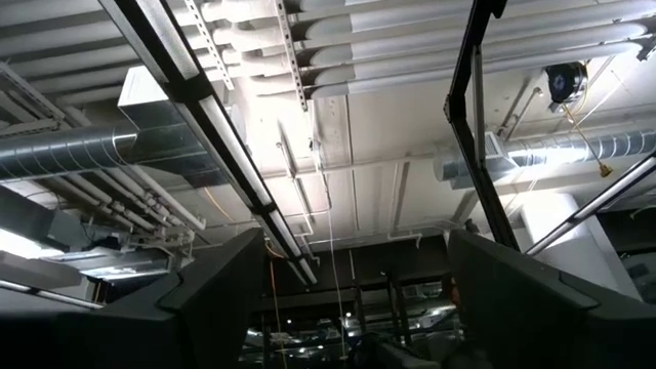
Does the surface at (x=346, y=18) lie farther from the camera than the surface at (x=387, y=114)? no
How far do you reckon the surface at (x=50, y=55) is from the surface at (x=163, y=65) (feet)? 4.5 ft
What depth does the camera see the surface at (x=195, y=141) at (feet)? 6.9 ft
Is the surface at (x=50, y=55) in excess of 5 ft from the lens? yes
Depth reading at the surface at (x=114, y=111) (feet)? 8.1 ft
